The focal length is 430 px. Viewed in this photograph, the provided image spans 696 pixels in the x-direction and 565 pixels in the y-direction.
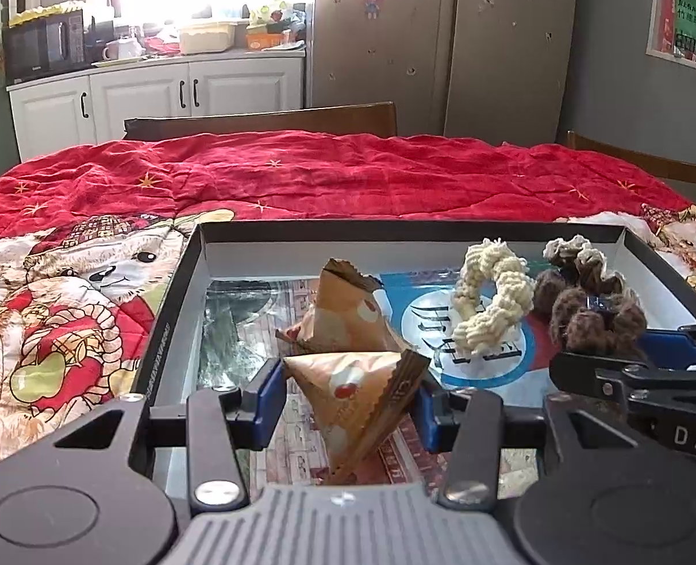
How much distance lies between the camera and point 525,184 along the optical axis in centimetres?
45.1

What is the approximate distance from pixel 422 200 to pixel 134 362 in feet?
0.928

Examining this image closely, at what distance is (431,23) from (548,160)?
0.896 m

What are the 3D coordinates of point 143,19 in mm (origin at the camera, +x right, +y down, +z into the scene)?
(-969, -1234, 1572)

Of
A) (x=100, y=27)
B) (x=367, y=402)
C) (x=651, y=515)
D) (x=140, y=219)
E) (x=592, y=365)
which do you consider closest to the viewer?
(x=651, y=515)

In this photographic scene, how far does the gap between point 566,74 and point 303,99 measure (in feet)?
3.424

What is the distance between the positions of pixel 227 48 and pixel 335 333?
1.789 m

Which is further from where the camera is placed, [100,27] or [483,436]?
[100,27]

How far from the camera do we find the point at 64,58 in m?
1.318

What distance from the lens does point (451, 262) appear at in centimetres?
27.8

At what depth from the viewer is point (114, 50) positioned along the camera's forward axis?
1442 mm

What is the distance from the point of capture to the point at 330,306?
7.35 inches

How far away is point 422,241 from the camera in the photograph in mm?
273

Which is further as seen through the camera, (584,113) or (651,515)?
(584,113)

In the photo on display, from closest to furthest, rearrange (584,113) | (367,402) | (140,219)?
(367,402) < (140,219) < (584,113)

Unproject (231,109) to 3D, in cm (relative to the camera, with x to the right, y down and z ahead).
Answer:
(-46.2, -68.6, 156.0)

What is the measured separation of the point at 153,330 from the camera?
6.74 inches

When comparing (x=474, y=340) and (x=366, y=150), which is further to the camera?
(x=366, y=150)

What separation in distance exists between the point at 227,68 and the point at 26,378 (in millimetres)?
1594

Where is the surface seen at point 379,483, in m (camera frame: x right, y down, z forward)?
(0.012, 0.080, 0.156)

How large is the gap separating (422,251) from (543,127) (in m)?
1.401

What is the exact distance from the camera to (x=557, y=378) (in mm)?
177

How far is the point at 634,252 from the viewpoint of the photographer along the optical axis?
0.913ft
